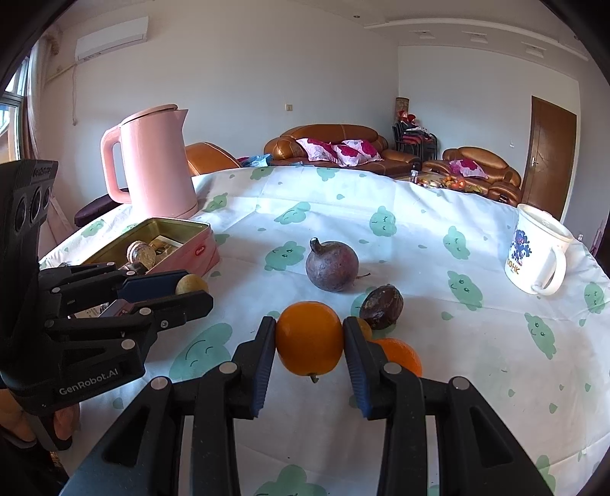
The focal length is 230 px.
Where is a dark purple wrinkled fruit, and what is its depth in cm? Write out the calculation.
Pixel: (331, 266)
Edge pixels: (306, 261), (357, 271)
Apparent size = √((357 - 306)² + (271 - 261)²) = 52 px
Actual size ≈ 5.0 cm
Distance = focal length × actual size / apparent size = 230 × 5.0 / 52 = 22.1 cm
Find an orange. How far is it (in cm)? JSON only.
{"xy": [308, 329], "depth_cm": 10.8}
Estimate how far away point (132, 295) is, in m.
0.127
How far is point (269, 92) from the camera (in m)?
2.238
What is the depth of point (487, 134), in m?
2.533
